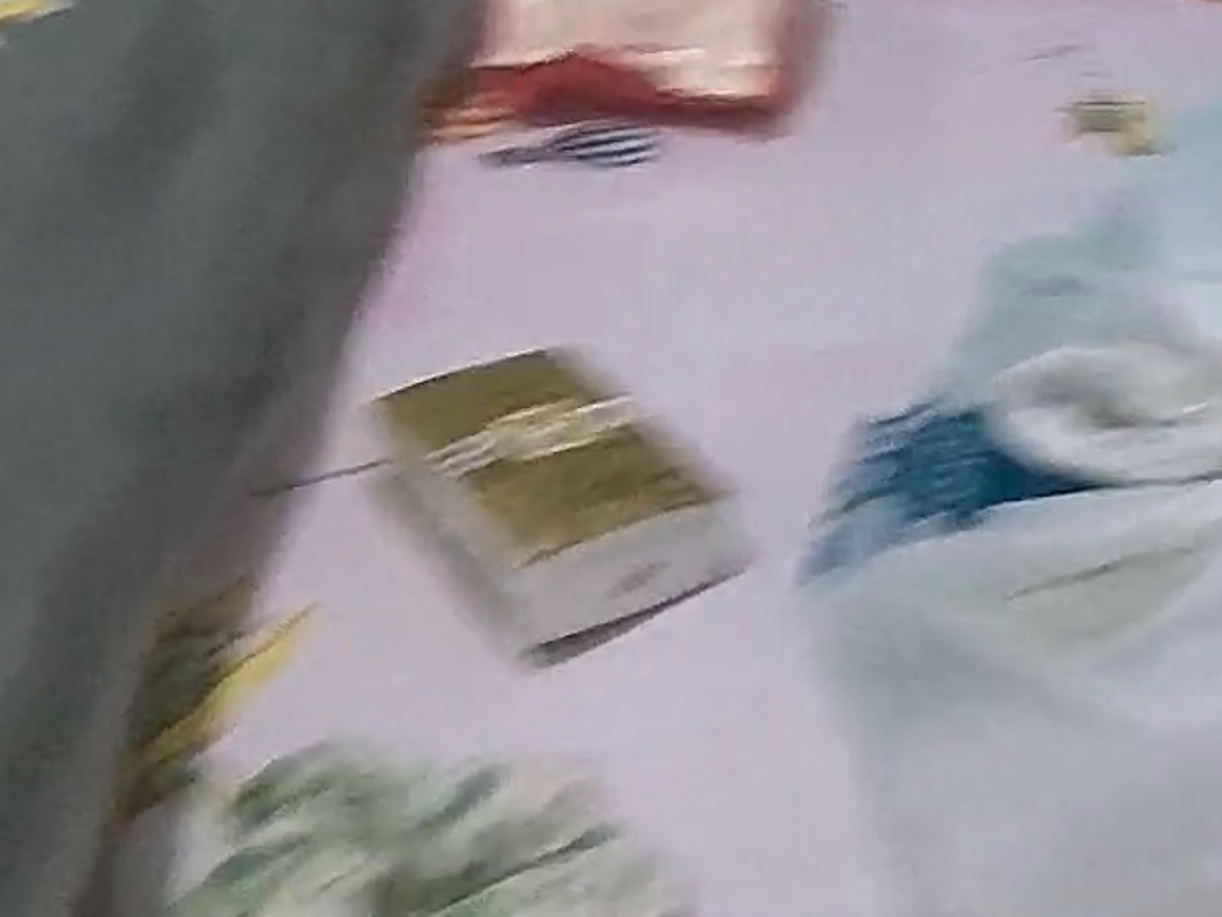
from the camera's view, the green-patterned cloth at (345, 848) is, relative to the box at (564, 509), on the left.
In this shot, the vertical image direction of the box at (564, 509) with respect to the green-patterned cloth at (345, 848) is up.
